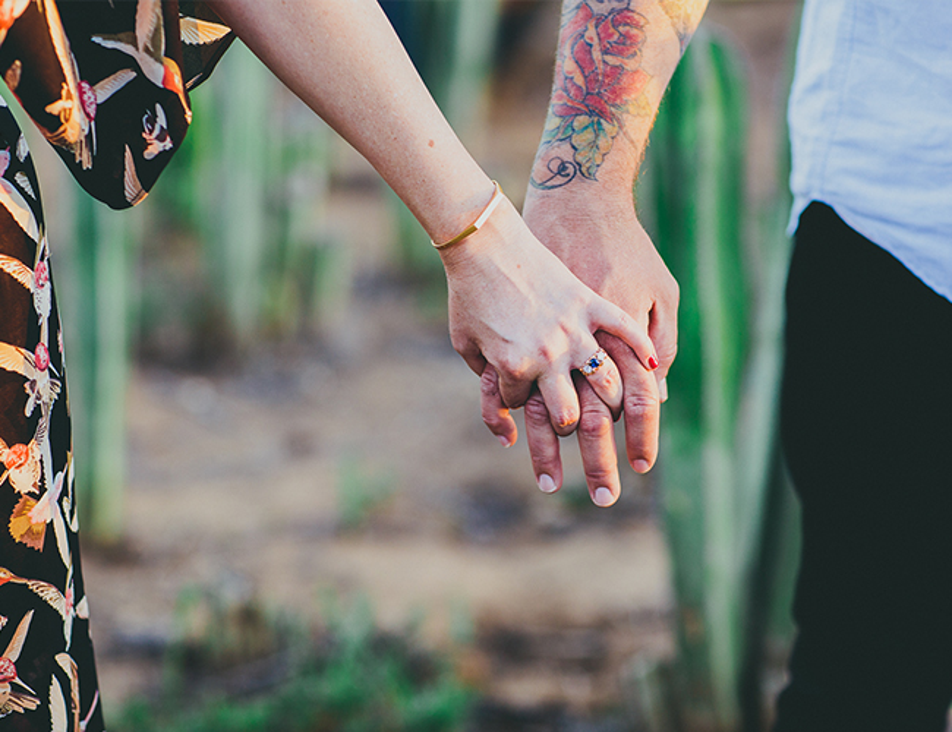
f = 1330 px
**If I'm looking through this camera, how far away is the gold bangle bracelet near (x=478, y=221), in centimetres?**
Around 82.8 cm.

